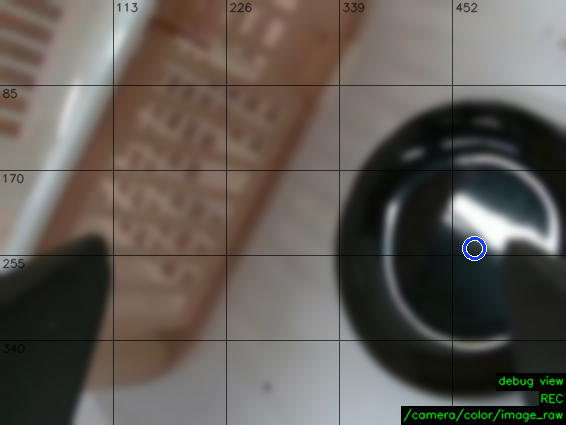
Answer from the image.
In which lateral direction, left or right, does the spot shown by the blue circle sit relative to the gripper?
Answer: Right
